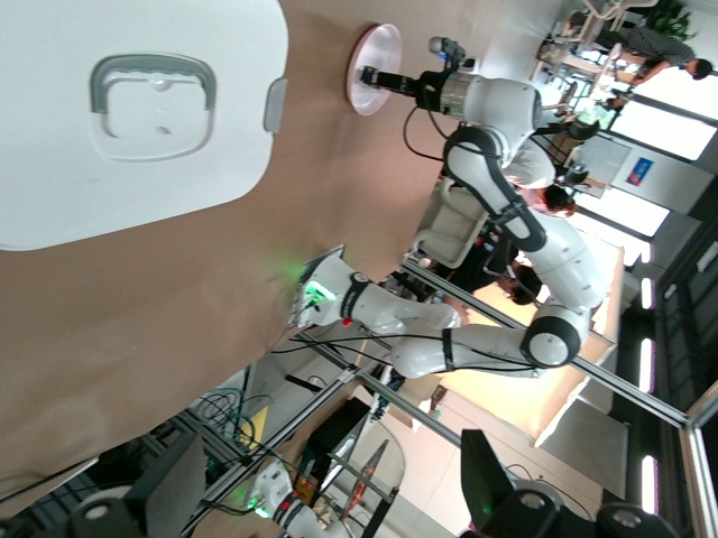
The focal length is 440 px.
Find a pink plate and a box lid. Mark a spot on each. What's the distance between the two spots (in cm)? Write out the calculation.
Pink plate: at (381, 45), depth: about 88.9 cm
Box lid: at (146, 111), depth: about 38.8 cm
Difference across the image: about 40.0 cm
Depth difference = 88.9 - 38.8 = 50.1 cm
Straight-line distance = sqrt(difference across the image^2 + depth difference^2) = sqrt(40.0^2 + 50.1^2) = 64.1 cm
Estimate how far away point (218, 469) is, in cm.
138.4
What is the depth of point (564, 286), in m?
0.768
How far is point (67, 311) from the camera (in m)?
0.590
